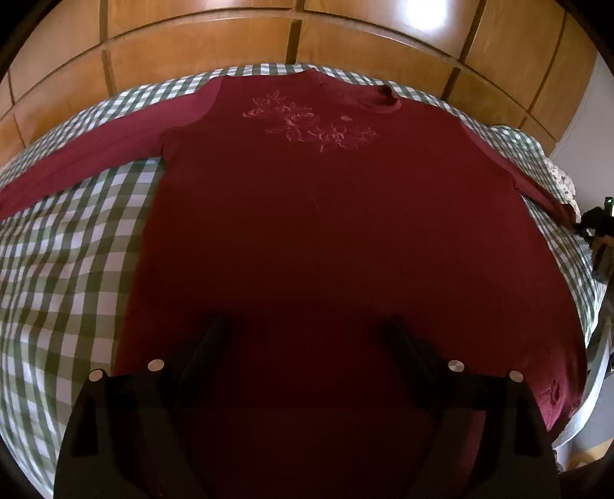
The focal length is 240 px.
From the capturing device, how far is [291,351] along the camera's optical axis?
0.097 meters

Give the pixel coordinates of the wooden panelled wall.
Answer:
(192, 46)

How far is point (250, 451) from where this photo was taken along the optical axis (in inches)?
2.65

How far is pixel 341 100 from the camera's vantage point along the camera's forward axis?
22.7cm

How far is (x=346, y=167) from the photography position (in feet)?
0.537

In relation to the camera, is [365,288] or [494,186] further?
[494,186]

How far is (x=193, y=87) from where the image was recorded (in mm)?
265

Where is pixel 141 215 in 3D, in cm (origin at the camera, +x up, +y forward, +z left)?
(2.9, 13.4, 11.3)

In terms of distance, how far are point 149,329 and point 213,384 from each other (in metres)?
0.040

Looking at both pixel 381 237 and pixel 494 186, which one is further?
pixel 494 186

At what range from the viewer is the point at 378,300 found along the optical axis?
0.376ft

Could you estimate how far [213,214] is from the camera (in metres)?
0.127

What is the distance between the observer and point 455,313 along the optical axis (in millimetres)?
116

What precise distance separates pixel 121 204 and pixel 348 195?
16.6 cm

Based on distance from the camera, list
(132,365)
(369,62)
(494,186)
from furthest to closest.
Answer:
(369,62) > (494,186) > (132,365)

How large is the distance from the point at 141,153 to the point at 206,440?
226 mm

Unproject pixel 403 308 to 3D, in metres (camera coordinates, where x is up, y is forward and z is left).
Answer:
(-0.026, 0.114, -0.050)

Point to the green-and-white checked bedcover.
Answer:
[65, 269]

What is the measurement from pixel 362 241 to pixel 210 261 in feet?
0.271
